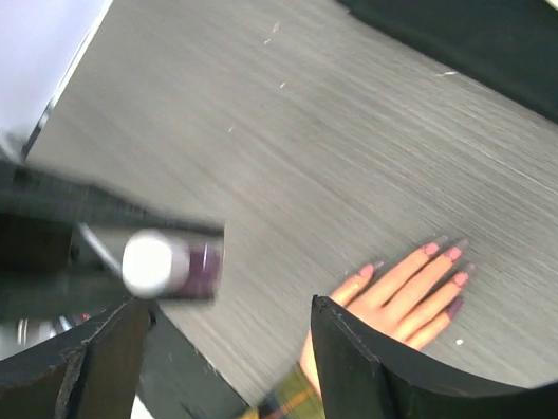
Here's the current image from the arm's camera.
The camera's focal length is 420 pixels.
Trimming a strip off just one side edge, which side, right or left, would you crop to cut out the bottle near (201, 266) but keep the nails near (430, 250)?
a) right
b) left
b
Someone sees this photo directly on a screen. Which half, left or right, should they look at to find the nails near (430, 250)?
a) left
b) right
b
